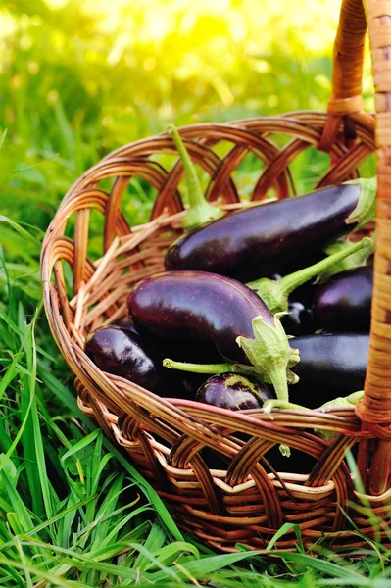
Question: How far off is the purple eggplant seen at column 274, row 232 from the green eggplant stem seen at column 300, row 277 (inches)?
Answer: That's roughly 1.7 inches.

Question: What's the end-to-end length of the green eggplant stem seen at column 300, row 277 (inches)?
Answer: Around 4.0 inches, longest side.

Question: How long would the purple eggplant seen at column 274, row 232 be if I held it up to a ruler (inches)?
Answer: Somewhere around 7.2 inches.

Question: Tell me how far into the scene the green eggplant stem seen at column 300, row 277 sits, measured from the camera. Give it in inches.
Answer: About 33.0 inches.

